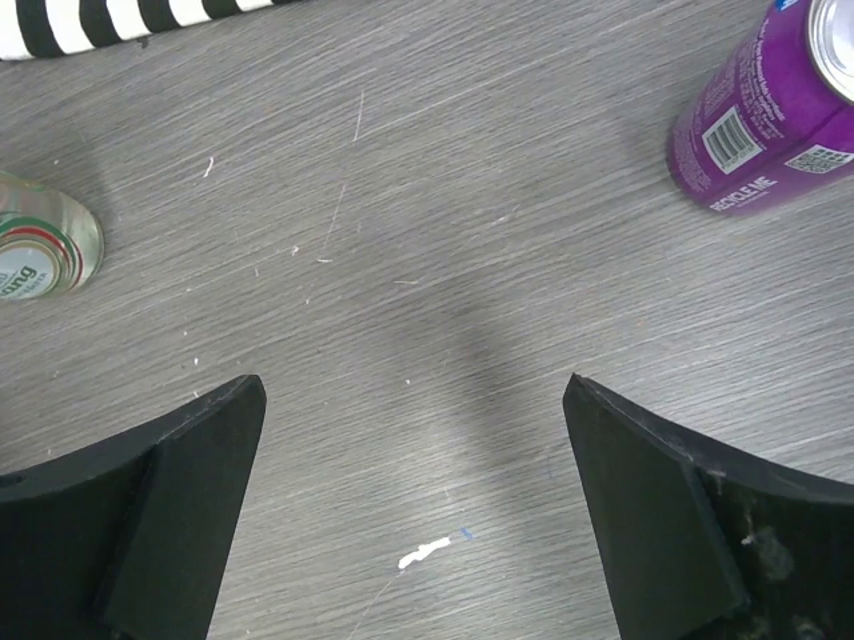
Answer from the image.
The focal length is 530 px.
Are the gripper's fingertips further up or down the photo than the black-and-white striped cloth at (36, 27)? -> The gripper's fingertips are further down in the photo.
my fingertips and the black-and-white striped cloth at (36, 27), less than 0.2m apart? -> No
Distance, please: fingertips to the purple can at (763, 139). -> It's 149mm.
